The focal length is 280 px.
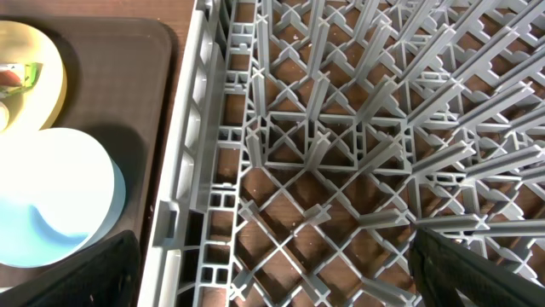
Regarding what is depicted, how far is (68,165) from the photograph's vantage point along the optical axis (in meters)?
0.279

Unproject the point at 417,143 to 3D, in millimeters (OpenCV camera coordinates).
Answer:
(155, -9, 289)

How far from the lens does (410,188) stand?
0.885ft

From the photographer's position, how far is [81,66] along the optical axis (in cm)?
32.7

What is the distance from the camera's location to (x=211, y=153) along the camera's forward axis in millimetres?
269

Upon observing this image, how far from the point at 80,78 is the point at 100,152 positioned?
0.427 ft

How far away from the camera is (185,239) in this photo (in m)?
0.222

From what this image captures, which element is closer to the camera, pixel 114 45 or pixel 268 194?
pixel 268 194

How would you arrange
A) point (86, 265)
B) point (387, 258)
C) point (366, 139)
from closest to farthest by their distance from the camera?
point (86, 265) < point (387, 258) < point (366, 139)

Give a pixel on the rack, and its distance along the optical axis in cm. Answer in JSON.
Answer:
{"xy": [341, 137], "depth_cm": 27.7}

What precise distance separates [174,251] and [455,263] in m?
0.181

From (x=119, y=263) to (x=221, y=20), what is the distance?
0.277 metres

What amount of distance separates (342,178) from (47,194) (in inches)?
11.84

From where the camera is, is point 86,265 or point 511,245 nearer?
point 86,265

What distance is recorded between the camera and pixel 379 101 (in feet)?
0.797

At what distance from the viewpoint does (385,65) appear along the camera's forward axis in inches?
12.45

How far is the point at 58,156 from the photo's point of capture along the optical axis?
270mm

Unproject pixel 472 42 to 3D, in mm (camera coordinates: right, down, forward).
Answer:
(244, -133, 330)
